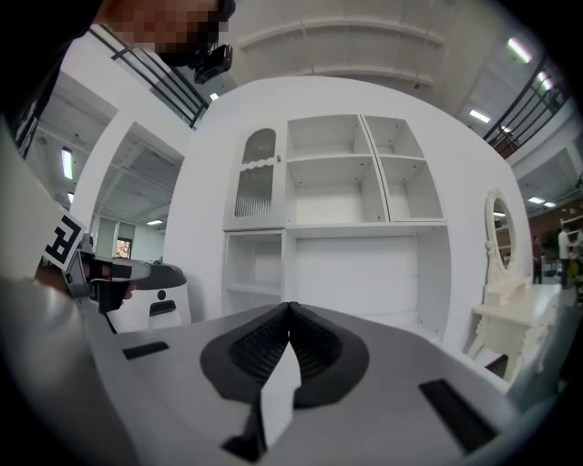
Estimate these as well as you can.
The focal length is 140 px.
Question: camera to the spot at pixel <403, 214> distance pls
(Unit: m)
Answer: ~0.641 metres

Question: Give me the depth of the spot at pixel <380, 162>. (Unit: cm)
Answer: ~48.4 centimetres

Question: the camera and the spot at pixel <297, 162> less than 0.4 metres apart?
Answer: no

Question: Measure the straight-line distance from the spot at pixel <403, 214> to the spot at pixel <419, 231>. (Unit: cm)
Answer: ~16.3 centimetres

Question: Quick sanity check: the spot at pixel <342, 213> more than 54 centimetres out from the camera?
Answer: yes

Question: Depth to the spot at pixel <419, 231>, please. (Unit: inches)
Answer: ~20.2 inches

